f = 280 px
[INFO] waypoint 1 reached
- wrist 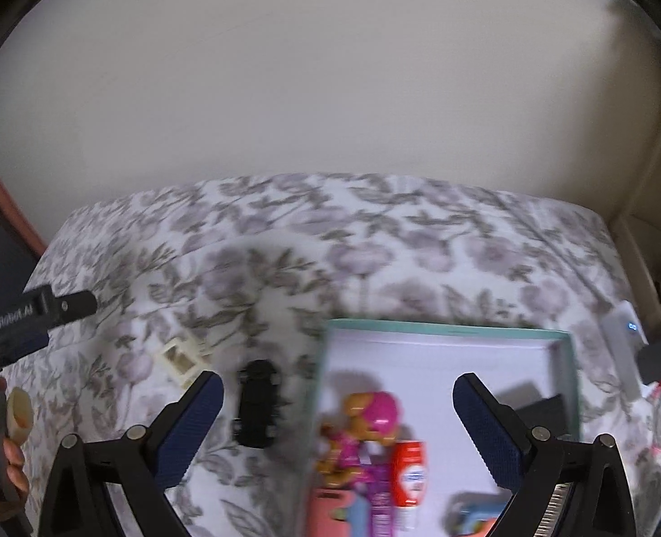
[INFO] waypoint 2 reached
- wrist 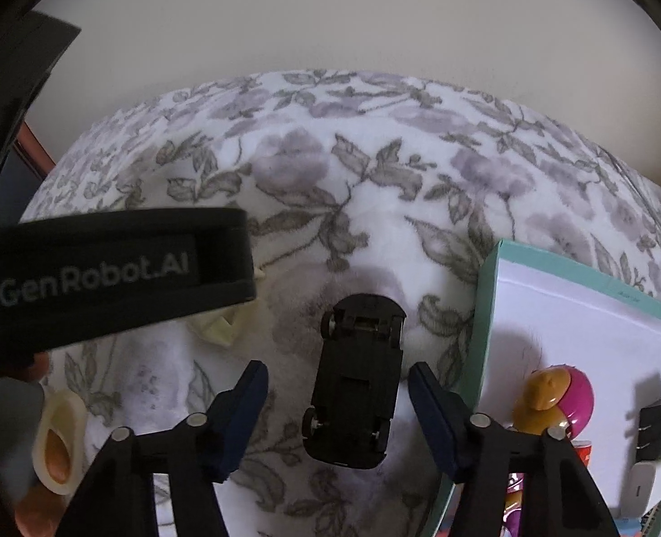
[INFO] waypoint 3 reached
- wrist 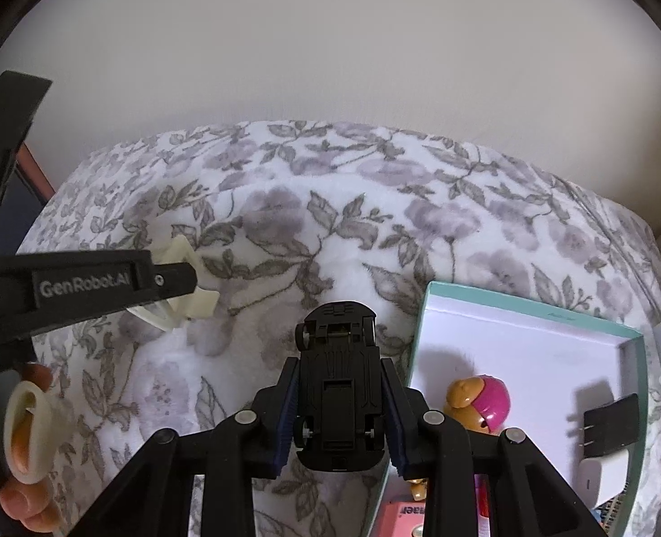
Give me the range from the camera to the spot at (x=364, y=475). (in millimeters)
Around 134 millimetres

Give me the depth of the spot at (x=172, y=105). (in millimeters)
Around 383 millimetres

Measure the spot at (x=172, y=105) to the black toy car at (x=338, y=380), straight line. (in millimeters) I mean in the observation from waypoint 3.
Around 534 millimetres

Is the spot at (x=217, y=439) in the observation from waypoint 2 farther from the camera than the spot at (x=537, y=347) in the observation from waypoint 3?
No

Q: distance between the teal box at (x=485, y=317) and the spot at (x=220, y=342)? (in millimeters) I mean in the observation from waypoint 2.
Around 133 millimetres

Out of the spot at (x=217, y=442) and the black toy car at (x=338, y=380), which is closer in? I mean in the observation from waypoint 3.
The spot at (x=217, y=442)

